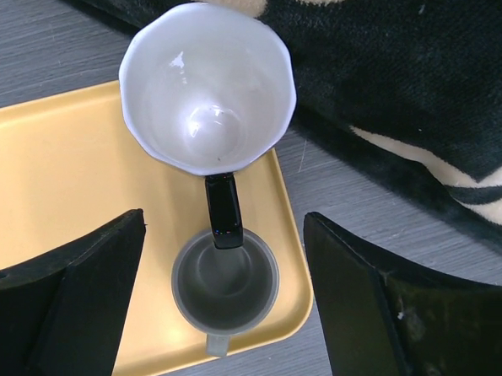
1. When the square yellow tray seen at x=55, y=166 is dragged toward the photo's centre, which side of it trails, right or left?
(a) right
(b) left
b
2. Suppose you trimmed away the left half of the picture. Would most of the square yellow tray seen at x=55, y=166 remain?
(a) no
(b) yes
a
